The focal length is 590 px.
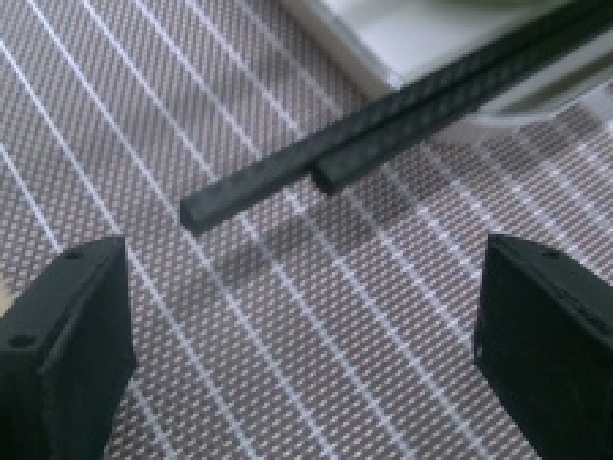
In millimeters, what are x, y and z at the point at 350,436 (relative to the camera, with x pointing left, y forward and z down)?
(-8, 115, 40)

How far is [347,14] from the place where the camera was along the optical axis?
0.171m

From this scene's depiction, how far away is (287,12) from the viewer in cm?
16.9

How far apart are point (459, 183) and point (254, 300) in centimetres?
6.0

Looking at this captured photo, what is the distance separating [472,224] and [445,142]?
24 millimetres

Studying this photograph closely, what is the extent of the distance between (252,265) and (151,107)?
4.9 centimetres

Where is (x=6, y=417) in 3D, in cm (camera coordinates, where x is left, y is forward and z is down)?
(3.4, 6.3, 2.1)

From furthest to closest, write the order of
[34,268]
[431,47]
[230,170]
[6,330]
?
[431,47] → [230,170] → [34,268] → [6,330]

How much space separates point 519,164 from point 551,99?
0.079 ft

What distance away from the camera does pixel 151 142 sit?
5.48 inches

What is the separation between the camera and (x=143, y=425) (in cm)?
10.8

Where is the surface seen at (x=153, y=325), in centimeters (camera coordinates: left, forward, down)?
(3.1, 11.8, 1.9)

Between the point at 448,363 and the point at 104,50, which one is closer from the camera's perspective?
the point at 448,363

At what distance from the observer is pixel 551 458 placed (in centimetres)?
8.3

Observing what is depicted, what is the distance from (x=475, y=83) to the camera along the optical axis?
0.135 metres

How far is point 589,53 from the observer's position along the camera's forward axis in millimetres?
175

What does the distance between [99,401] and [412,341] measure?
0.070 metres

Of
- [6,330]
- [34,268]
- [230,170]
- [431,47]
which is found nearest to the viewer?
[6,330]

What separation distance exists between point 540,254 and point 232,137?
79 mm

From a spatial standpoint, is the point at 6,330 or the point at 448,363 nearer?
the point at 6,330

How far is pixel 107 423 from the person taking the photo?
82 millimetres

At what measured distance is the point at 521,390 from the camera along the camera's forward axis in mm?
90

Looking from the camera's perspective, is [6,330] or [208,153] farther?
[208,153]
